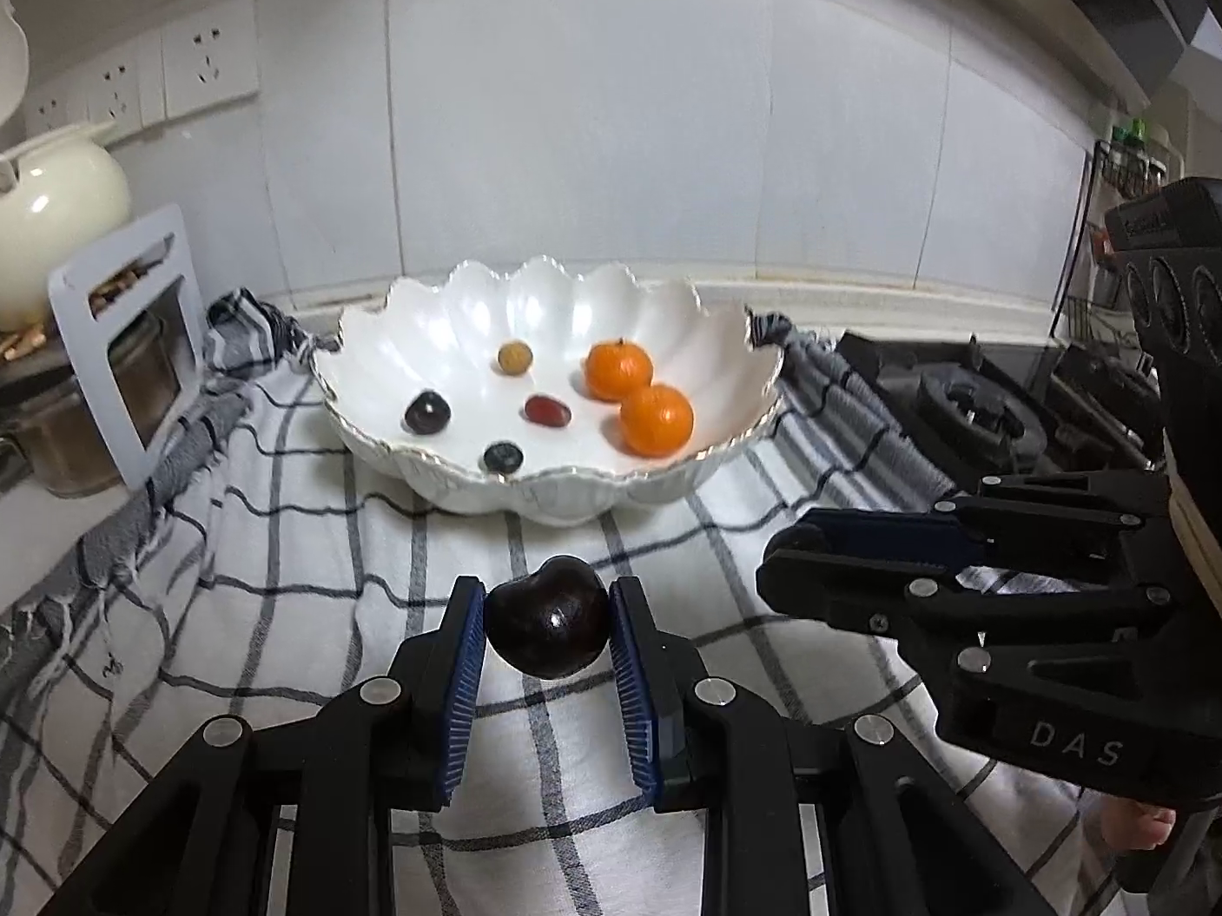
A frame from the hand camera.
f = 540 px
Prompt: If the dark cherry located at x=544, y=619 were moved to the other side of the black gas hob located at x=979, y=408, which way would it travel in the picture, left or right?
Response: right

Prompt: A person facing toward the camera: which side of the black gas hob located at x=979, y=408 is the dark cherry located at x=544, y=619 on for them, left or right?
Response: right

